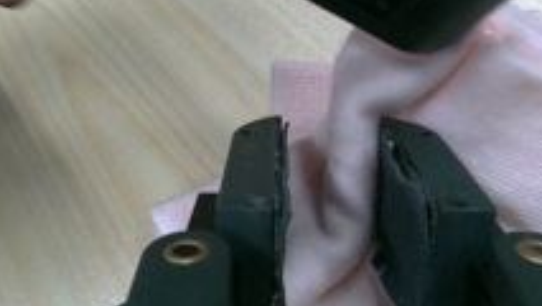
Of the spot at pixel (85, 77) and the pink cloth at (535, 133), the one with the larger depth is the spot at pixel (85, 77).
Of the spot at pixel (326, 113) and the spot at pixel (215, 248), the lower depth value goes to the spot at pixel (215, 248).
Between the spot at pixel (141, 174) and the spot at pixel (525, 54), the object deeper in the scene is the spot at pixel (141, 174).
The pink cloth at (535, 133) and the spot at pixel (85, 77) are 127 millimetres apart.
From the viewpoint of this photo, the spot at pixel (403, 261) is 76 millimetres away.
